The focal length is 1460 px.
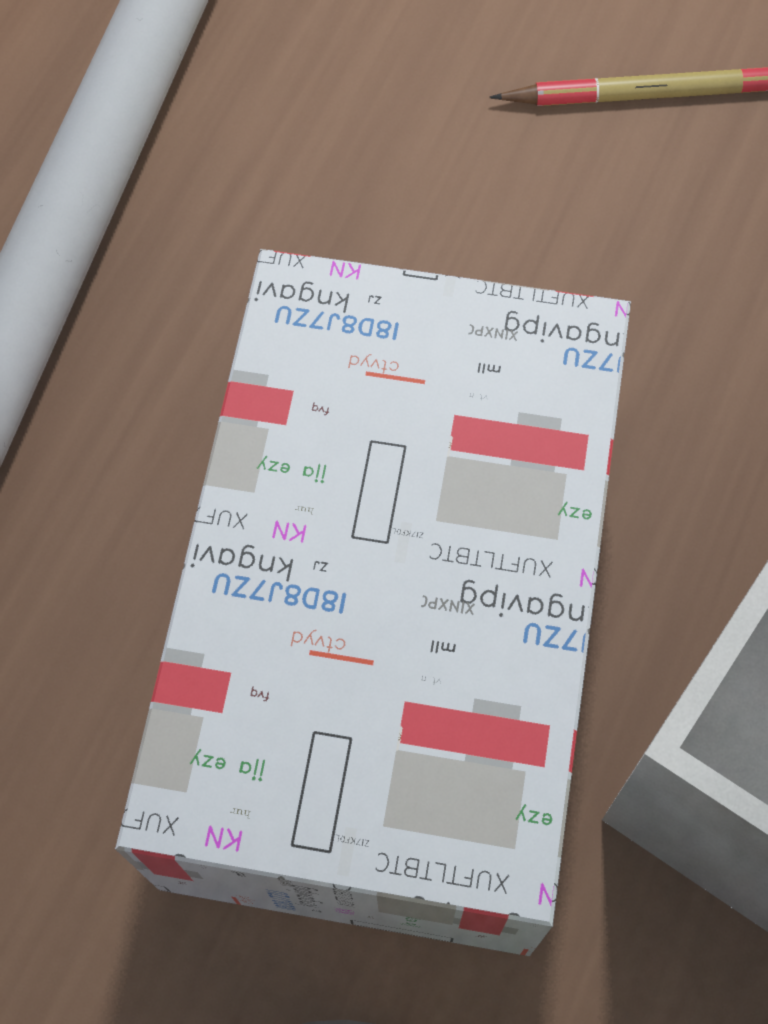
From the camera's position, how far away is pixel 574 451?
1.159 ft

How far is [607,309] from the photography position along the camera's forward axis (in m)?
0.368

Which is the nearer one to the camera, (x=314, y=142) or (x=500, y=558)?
(x=500, y=558)

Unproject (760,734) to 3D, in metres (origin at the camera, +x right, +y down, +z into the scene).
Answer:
(0.100, 0.059, 0.387)

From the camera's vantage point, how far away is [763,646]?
0.396 metres

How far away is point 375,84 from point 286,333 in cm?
14.5

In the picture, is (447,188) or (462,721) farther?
(447,188)

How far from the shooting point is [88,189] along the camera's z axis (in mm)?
432

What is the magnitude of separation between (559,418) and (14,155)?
0.215 metres

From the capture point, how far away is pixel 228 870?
0.318 m

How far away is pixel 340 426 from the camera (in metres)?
0.357

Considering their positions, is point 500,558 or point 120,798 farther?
point 120,798

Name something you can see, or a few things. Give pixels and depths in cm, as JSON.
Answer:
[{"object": "box", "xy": [386, 606], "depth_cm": 33.9}]

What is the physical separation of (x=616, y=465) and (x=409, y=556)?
0.334 feet

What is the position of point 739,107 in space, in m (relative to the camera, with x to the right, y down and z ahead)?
(0.115, -0.130, 0.469)

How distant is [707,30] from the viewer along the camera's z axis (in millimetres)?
481

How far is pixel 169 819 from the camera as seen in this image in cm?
32.0

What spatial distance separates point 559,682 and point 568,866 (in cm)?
7.1
